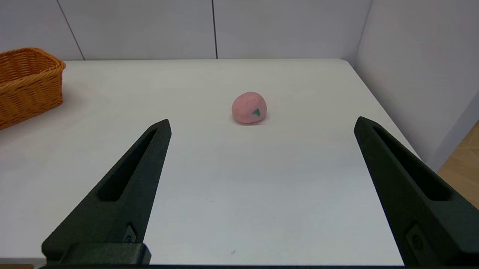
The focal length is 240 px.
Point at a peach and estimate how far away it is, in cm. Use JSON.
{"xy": [249, 107], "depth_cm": 40.9}
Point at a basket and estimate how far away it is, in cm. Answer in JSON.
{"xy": [26, 86], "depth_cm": 42.5}
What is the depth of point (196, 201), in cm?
30.3
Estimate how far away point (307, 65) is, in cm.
62.5
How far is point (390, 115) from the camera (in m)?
0.486
